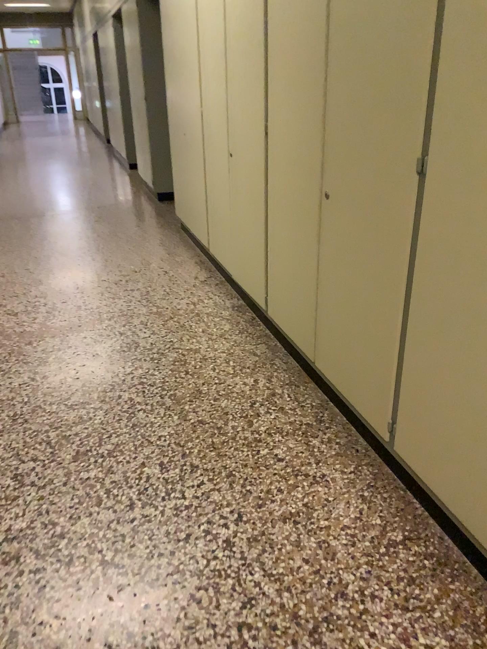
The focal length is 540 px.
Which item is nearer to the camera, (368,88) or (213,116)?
(368,88)

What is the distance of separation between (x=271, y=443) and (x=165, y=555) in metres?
0.67

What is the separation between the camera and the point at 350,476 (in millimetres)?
2043

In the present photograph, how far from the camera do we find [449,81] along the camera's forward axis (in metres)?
1.40

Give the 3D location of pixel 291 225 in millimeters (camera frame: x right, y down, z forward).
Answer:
(235, -439, 2570)

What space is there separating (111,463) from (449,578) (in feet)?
4.20

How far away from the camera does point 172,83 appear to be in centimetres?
473

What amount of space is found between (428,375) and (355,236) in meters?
0.60

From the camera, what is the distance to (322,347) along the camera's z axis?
244 centimetres

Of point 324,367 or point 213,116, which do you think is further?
point 213,116

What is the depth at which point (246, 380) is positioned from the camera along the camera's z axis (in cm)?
272

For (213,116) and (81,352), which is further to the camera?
(213,116)

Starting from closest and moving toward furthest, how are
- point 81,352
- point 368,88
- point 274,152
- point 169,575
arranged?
point 169,575 → point 368,88 → point 274,152 → point 81,352

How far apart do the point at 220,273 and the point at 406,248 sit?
251cm

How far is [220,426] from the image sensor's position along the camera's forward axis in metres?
2.37

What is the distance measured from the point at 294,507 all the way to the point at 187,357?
1240 mm

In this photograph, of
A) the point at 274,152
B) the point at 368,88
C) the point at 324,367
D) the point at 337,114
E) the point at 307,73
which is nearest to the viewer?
the point at 368,88

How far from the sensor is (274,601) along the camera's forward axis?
1572 millimetres

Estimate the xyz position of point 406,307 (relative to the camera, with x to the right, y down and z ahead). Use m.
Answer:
(0.53, -0.03, 1.75)

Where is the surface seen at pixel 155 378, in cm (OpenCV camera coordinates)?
(-45, 31, 277)

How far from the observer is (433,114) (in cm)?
147

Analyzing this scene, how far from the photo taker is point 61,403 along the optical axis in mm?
2580

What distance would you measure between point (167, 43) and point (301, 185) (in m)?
3.12
